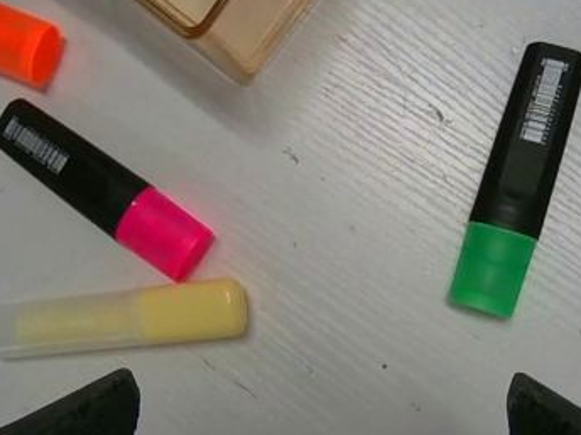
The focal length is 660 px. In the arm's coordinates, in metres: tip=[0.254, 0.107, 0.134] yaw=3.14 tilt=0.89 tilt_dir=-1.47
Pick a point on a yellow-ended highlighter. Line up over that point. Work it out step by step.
Yellow-ended highlighter: pixel (203, 311)
Where the gripper would land: (371, 352)
Offset right in the picture: about -0.066 m
Offset up in the picture: about 0.017 m
Picture right, in the arm's axes = (cos(yaw), sin(yaw)) = (cos(3.14), sin(3.14)) = (-1.000, 0.002)
Picture up, in the arm's axes = (-sin(yaw), cos(yaw)) = (-0.002, -1.000)
Move = offset right * picture right + offset up * picture up = -0.066 * (-1.000, 0.002) + 0.017 * (-0.002, -1.000) = (0.066, -0.017) m
Goal = tip + move = (0.254, 0.107) + (0.066, -0.017) = (0.320, 0.090) m
Distance to move = sqrt(0.066^2 + (-0.017)^2) = 0.068 m
Lined up to begin with (within 0.02 m)? 0.068 >= 0.02, so no
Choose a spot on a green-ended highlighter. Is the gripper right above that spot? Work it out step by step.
Green-ended highlighter: pixel (529, 144)
Where the gripper would land: (371, 352)
Offset right in the picture: about 0.061 m
Offset up in the picture: about 0.081 m
Picture right, in the arm's axes = (cos(yaw), sin(yaw)) = (cos(3.14), sin(3.14)) = (-1.000, 0.002)
Picture up, in the arm's axes = (-sin(yaw), cos(yaw)) = (-0.002, -1.000)
Move = offset right * picture right + offset up * picture up = 0.061 * (-1.000, 0.002) + 0.081 * (-0.002, -1.000) = (-0.061, -0.081) m
Goal = tip + move = (0.254, 0.107) + (-0.061, -0.081) = (0.193, 0.026) m
Distance to move = sqrt((-0.061)^2 + (-0.081)^2) = 0.101 m
Lined up (within 0.02 m)? 0.101 >= 0.02, so no
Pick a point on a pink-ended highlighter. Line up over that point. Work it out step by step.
Pink-ended highlighter: pixel (102, 189)
Where the gripper would land: (371, 352)
Offset right in the picture: about -0.109 m
Offset up in the picture: about 0.066 m
Picture right, in the arm's axes = (cos(yaw), sin(yaw)) = (cos(3.14), sin(3.14)) = (-1.000, 0.002)
Picture up, in the arm's axes = (-sin(yaw), cos(yaw)) = (-0.002, -1.000)
Move = offset right * picture right + offset up * picture up = -0.109 * (-1.000, 0.002) + 0.066 * (-0.002, -1.000) = (0.109, -0.066) m
Goal = tip + move = (0.254, 0.107) + (0.109, -0.066) = (0.363, 0.041) m
Distance to move = sqrt(0.109^2 + (-0.066)^2) = 0.127 m
Lined up to begin with (within 0.02 m)? 0.127 >= 0.02, so no
